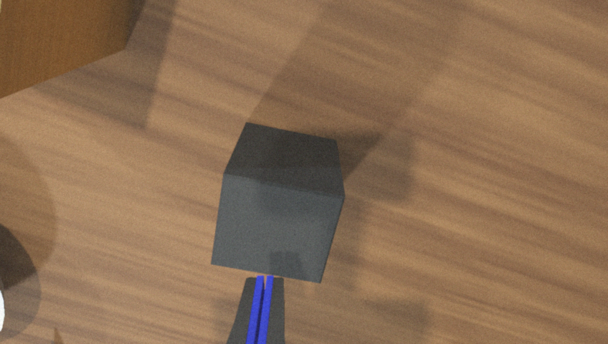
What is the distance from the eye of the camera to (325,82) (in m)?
0.159

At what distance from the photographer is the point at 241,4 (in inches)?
5.81

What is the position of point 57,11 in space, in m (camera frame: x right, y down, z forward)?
(-0.060, -0.039, 0.102)

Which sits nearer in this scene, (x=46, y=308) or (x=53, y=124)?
(x=53, y=124)

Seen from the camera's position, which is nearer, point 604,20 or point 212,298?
point 604,20

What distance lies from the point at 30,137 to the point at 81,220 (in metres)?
0.041

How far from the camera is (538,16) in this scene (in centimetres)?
14.8

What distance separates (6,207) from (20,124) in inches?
1.65

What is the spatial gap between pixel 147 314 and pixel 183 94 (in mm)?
116

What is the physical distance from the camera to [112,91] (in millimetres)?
161

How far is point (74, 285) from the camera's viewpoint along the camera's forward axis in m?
0.202

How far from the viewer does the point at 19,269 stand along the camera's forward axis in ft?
0.650

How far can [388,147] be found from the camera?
0.170m

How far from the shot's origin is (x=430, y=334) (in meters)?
0.212

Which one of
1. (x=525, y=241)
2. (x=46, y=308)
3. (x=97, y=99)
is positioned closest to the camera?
(x=97, y=99)

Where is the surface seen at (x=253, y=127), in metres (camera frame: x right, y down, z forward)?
(-0.019, -0.017, 0.161)
